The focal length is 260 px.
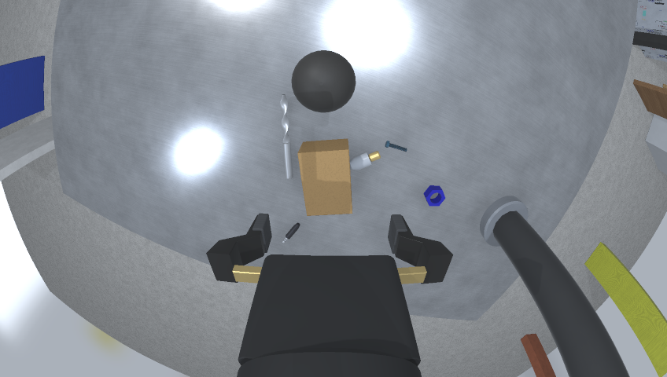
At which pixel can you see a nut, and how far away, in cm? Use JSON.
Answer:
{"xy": [436, 199], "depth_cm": 34.2}

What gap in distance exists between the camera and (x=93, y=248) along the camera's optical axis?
1597mm

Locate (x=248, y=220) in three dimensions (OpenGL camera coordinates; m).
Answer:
(-0.129, -0.049, -0.374)

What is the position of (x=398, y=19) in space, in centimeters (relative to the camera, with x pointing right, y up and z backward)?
(7.4, 19.4, -24.2)

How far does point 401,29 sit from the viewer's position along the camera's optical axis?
0.248 meters

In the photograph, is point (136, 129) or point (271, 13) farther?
point (136, 129)

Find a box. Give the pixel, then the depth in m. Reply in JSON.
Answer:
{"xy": [326, 177], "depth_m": 0.288}

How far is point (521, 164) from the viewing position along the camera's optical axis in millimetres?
317

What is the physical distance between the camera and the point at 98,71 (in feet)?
0.848

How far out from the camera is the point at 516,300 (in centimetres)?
169.2

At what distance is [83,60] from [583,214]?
8.457ft

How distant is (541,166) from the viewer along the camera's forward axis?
316 mm

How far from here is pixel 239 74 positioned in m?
0.276

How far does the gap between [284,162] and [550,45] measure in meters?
0.423

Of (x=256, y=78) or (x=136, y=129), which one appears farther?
(x=136, y=129)

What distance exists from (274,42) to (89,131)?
38.4 centimetres

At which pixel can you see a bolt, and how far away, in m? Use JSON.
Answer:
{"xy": [395, 146], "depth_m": 0.309}

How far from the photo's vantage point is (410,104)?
28.9 centimetres

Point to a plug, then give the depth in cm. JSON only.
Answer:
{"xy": [364, 160], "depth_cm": 30.8}

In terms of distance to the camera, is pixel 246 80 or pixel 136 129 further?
pixel 136 129

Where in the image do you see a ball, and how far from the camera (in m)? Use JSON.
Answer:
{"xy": [323, 81], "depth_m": 0.219}

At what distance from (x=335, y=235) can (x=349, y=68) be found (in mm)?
241
